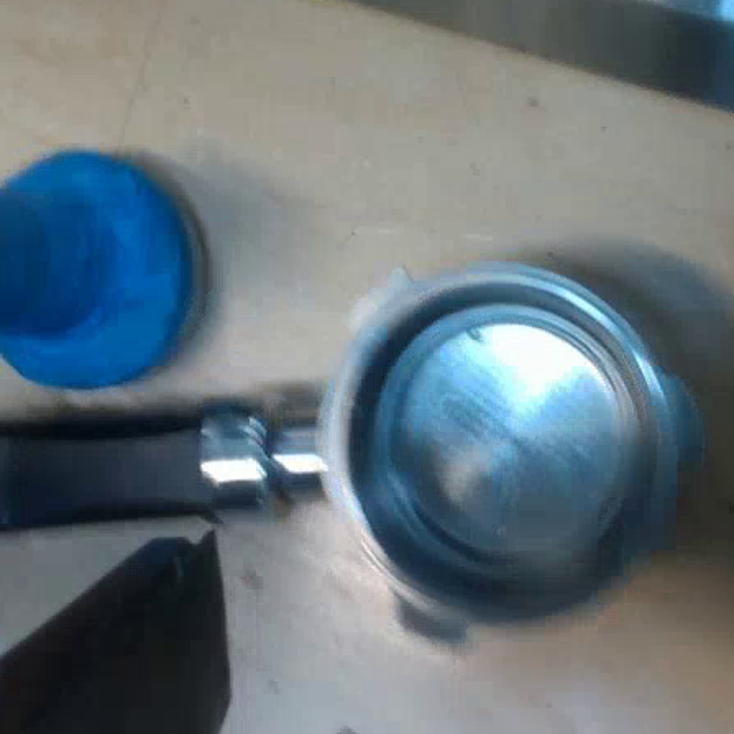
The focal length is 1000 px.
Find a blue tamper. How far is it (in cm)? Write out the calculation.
Location: (82, 250)
Edges: (82, 151), (82, 388)
Size in pixels = 388 − 151 = 237 px
Actual size ≈ 5.0 cm
Depth = focal length × actual size ÷ size in pixels = 1000 × 5.0 ÷ 237 = 21.1 cm
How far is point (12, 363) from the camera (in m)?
0.216
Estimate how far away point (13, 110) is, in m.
0.230
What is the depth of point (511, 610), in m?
0.170
